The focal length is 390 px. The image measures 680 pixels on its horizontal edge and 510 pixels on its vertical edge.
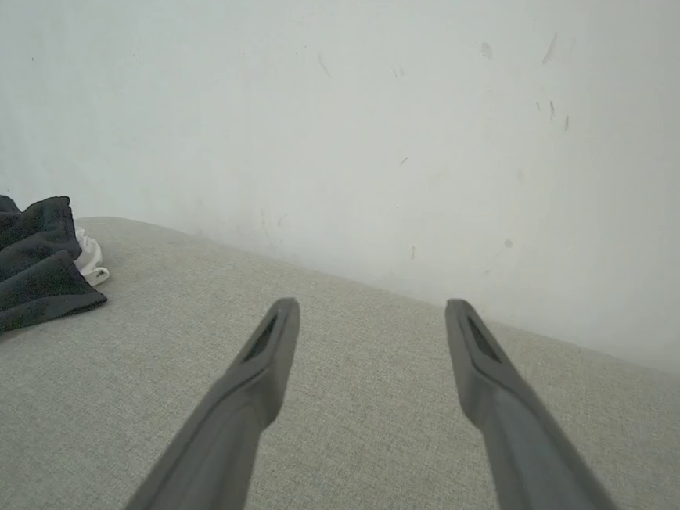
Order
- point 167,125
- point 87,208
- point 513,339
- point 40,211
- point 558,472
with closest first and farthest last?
1. point 558,472
2. point 513,339
3. point 40,211
4. point 167,125
5. point 87,208

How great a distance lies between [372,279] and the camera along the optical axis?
0.598 metres

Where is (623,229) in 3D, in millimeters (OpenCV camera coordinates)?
(312, -28, 400)

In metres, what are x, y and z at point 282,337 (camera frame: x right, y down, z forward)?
(-0.014, 0.020, 0.096)

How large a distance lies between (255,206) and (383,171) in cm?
24.3

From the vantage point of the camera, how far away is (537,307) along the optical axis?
0.487 meters

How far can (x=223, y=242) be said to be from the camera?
0.728m

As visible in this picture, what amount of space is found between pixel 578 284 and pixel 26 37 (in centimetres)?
102.7

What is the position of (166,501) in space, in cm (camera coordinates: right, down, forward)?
(-2.6, 3.7, 5.9)

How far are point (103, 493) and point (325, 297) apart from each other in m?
0.248

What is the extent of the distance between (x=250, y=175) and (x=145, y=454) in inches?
18.03

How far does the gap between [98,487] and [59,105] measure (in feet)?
2.655

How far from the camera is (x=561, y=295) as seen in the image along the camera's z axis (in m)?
0.465

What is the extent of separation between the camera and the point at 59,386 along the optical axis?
29.4cm

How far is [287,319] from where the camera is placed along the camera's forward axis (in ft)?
0.335

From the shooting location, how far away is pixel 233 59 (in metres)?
0.553

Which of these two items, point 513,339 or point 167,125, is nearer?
point 513,339

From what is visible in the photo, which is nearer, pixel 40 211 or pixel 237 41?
pixel 40 211

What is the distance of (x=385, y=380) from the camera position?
1.004ft

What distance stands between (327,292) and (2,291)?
0.288m

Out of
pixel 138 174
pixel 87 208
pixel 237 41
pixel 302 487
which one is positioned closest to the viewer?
pixel 302 487

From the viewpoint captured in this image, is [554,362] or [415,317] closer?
[554,362]

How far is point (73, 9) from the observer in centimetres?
66.0
